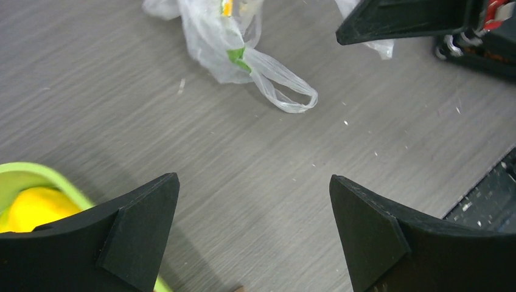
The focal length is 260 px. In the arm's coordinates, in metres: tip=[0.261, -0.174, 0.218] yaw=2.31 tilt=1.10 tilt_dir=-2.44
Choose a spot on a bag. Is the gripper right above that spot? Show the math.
Bag: at (221, 22)
Going straight down, the gripper lands at: (241, 195)
Gap right in the image ≈ -0.028 m
Gap up in the image ≈ 0.173 m
Image right, in the arm's axes = (cos(yaw), sin(yaw)) = (cos(2.31), sin(2.31)) = (-0.674, 0.739)
Image up, in the arm's axes = (-sin(yaw), cos(yaw)) = (-0.739, -0.674)
Move = gap right × image right + gap up × image up = -0.028 × (-0.674, 0.739) + 0.173 × (-0.739, -0.674) = (-0.109, -0.137) m
Goal = tip + move = (0.261, -0.174) + (-0.109, -0.137) = (0.152, -0.311) m
Distance to move = √((-0.109)² + (-0.137)²) = 0.175 m
Lined up (within 0.02 m)? 0.175 ≥ 0.02, so no
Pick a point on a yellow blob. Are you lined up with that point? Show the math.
Yellow blob: at (42, 205)
Going straight down, the gripper lands at: (241, 195)
Gap right in the image ≈ -0.210 m
Gap up in the image ≈ -0.013 m
Image right, in the arm's axes = (cos(yaw), sin(yaw)) = (cos(2.31), sin(2.31)) = (-0.674, 0.739)
Image up, in the arm's axes = (-sin(yaw), cos(yaw)) = (-0.739, -0.674)
Move = gap right × image right + gap up × image up = -0.210 × (-0.674, 0.739) + (-0.013) × (-0.739, -0.674) = (0.151, -0.146) m
Goal = tip + move = (0.261, -0.174) + (0.151, -0.146) = (0.412, -0.320) m
Distance to move = √(0.151² + (-0.146)²) = 0.210 m
Lined up (within 0.02 m)? 0.210 ≥ 0.02, so no
